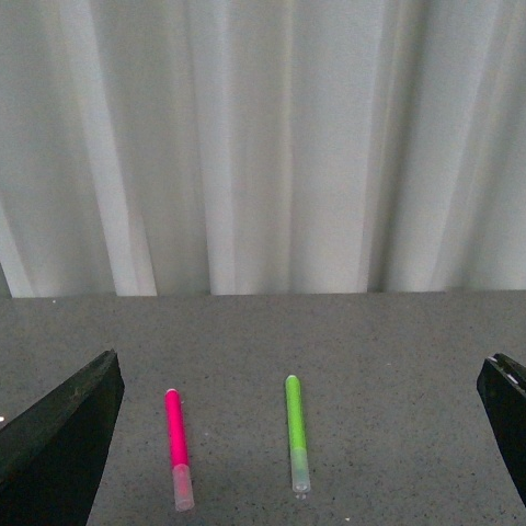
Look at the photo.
[request] Along the approach direction, how far must the gripper still advance to reach the pink pen?
(a) 4.0 cm
(b) 7.3 cm
(c) 24.1 cm
(d) 13.2 cm
[reply] c
[request] Left or right: where is the pink pen relative to the jaws?
(a) left
(b) right
[reply] a
[request] Which one, up or down in the camera frame, makes the tool point straight at the pink pen?
(a) up
(b) down
[reply] b
